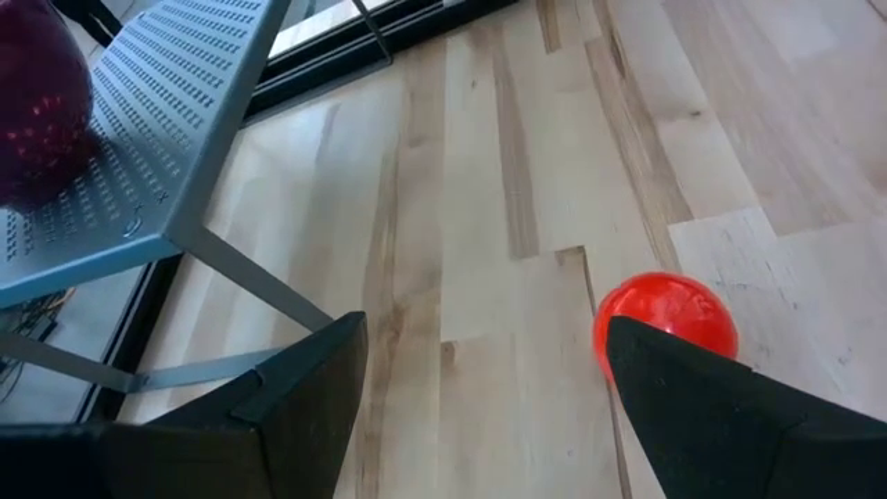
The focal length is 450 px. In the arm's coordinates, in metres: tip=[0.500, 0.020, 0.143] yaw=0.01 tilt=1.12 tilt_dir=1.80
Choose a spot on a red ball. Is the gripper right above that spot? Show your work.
Red ball: pixel (660, 298)
Spot straight below the gripper: (585, 467)
Offset right in the image ≈ 0.047 m
Offset up in the image ≈ 0.047 m
Image right, in the arm's axes = (cos(yaw), sin(yaw)) = (cos(0.01), sin(0.01)) = (1.000, 0.010)
Image up, in the arm's axes = (-sin(yaw), cos(yaw)) = (-0.010, 1.000)
Move = offset right × image right + offset up × image up = 0.047 × (1.000, 0.010) + 0.047 × (-0.010, 1.000) = (0.047, 0.047) m
Goal = tip + move = (0.500, 0.020) + (0.047, 0.047) = (0.547, 0.067) m
Length of the move = √(0.047² + 0.047²) = 0.066 m
Lined up (within 0.02 m)? 0.066 ≥ 0.02, so no
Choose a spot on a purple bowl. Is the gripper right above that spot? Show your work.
Purple bowl: pixel (47, 147)
Spot straight below the gripper: (585, 467)
Offset right in the image ≈ -0.212 m
Offset up in the image ≈ 0.131 m
Image right, in the arm's axes = (cos(yaw), sin(yaw)) = (cos(0.01), sin(0.01)) = (1.000, 0.010)
Image up, in the arm's axes = (-sin(yaw), cos(yaw)) = (-0.010, 1.000)
Move = offset right × image right + offset up × image up = -0.212 × (1.000, 0.010) + 0.131 × (-0.010, 1.000) = (-0.213, 0.129) m
Goal = tip + move = (0.500, 0.020) + (-0.213, 0.129) = (0.287, 0.149) m
Length of the move = √((-0.213)² + 0.129²) = 0.249 m
Lined up (within 0.02 m)? 0.249 ≥ 0.02, so no
